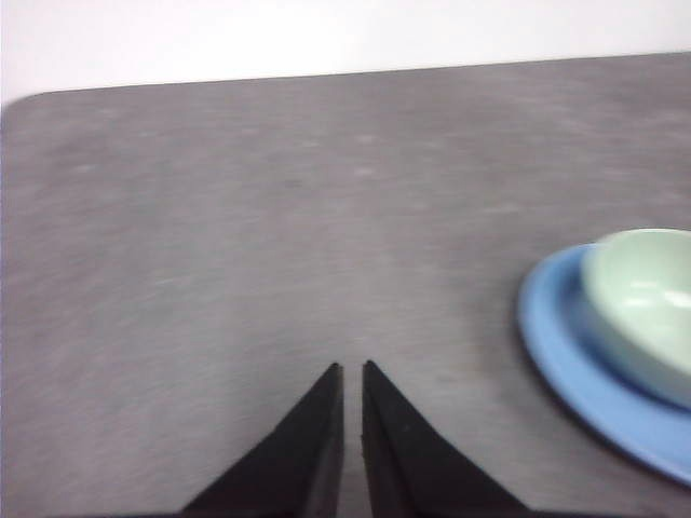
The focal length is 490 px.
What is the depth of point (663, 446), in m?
0.285
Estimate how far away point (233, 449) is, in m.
0.286
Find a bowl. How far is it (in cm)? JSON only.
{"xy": [637, 270], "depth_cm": 36.4}
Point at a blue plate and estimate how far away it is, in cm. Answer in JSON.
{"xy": [651, 428], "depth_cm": 29.4}
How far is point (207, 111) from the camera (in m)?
0.624
